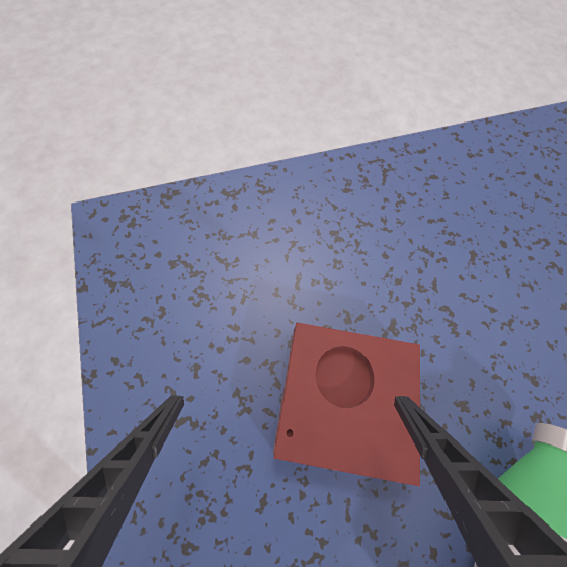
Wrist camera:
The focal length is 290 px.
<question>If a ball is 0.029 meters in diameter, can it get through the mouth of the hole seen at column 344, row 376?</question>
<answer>yes</answer>
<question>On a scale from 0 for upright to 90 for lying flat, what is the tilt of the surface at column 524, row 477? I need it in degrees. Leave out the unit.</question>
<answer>15</answer>
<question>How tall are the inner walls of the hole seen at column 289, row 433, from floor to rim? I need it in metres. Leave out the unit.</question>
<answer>0.005</answer>
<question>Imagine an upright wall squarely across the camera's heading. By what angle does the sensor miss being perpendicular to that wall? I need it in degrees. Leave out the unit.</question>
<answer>22</answer>
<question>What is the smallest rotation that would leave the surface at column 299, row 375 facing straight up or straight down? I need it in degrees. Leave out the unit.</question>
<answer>0</answer>
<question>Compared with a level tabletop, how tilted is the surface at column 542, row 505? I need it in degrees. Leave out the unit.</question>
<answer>45</answer>
